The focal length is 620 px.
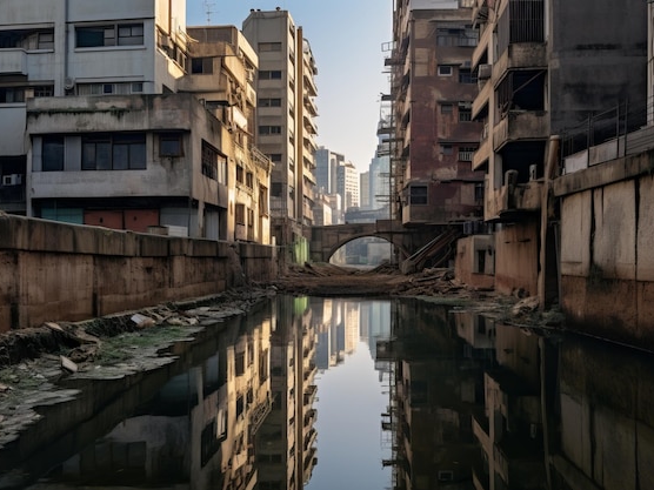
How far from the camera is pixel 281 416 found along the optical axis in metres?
7.97

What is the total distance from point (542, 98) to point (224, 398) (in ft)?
70.5

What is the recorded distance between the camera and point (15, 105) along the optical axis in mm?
34182

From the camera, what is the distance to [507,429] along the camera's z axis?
7.38 meters

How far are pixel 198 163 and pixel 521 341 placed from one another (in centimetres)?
1972

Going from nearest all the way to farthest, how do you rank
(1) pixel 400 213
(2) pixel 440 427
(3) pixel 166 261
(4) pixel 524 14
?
(2) pixel 440 427 < (3) pixel 166 261 < (4) pixel 524 14 < (1) pixel 400 213

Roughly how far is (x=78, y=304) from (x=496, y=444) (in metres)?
9.64

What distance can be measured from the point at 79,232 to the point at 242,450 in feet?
27.5

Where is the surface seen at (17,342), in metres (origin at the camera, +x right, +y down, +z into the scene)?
(-4.97, 1.57, 9.86)

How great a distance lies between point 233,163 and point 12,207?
499 inches

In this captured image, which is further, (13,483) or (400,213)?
(400,213)

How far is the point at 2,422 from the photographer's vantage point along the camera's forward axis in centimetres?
679

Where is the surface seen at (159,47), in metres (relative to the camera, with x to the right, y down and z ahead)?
(-9.59, -11.30, 35.24)

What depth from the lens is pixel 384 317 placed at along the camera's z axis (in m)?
22.0

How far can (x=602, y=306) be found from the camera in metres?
14.4

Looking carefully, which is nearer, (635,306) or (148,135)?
(635,306)

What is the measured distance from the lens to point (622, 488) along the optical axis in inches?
212

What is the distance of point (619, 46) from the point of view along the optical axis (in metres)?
23.4

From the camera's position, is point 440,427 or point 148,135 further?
point 148,135

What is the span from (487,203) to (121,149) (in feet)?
57.3

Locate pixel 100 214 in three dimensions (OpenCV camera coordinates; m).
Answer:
(-10.96, -1.48, 29.79)

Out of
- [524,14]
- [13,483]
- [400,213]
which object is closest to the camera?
[13,483]

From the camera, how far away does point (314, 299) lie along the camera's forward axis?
32.4 metres
